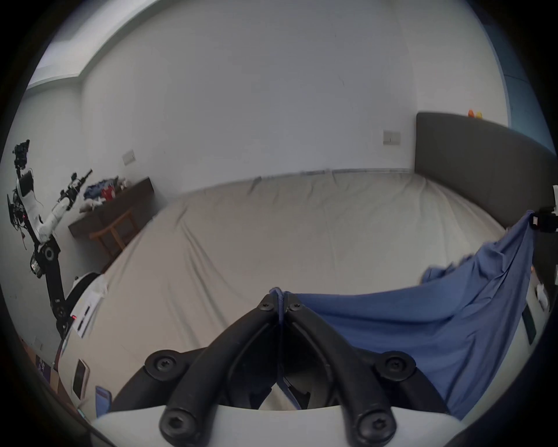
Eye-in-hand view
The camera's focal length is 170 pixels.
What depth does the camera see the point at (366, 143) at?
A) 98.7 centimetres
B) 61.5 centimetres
A
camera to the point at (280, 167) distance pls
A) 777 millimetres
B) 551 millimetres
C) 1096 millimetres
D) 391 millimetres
C
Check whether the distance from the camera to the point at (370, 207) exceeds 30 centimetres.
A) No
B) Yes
B
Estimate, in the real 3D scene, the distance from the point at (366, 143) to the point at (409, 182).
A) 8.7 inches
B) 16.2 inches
B
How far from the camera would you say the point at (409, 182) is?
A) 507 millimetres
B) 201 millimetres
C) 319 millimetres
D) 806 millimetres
D
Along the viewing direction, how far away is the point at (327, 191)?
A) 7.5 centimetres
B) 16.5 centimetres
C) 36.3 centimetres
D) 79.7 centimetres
D
